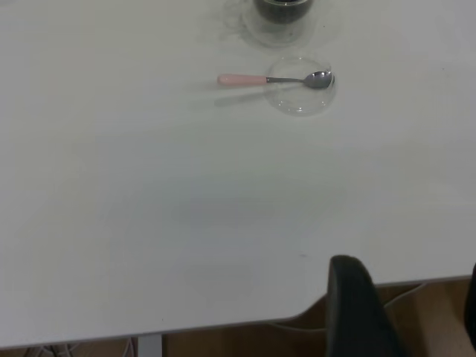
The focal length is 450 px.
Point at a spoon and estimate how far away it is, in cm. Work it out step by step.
Pixel: (320, 79)
Opposite edges: (219, 83), (332, 79)
Size in pixels = √((332 - 219)² + (83 - 79)²) = 113 px
Physical size ≈ 13.9 cm
Depth = focal length · physical size / size in pixels = 450 · 13.9 / 113 = 55.4 cm
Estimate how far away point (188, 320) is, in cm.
44.3
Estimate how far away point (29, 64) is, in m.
0.574
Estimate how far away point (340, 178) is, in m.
0.510
